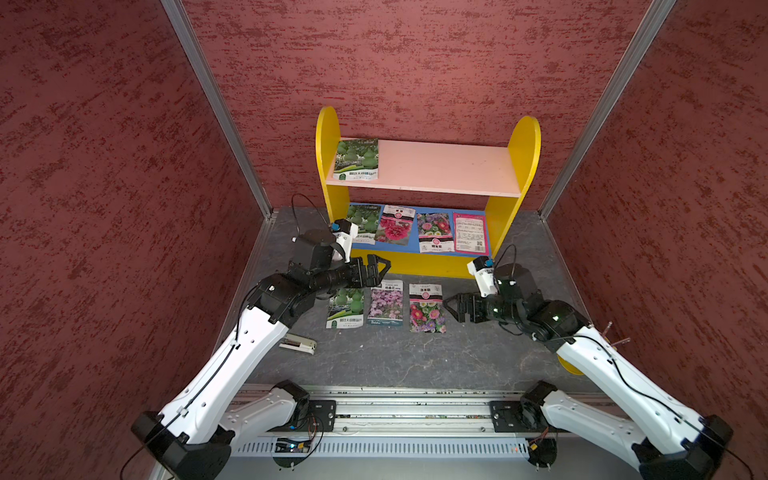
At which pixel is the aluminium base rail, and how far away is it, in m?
(327, 409), 0.757 m
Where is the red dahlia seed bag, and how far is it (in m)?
(395, 227), 0.985 m
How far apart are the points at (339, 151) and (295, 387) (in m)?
0.612
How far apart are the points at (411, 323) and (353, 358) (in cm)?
20.4
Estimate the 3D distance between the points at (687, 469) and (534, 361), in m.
0.479
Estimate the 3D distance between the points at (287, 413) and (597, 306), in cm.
97.1
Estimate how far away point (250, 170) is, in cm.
108.2
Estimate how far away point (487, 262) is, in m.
0.671
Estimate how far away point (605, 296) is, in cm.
92.7
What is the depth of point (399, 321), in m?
0.919
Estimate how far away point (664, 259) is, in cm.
71.9
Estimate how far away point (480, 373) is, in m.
0.831
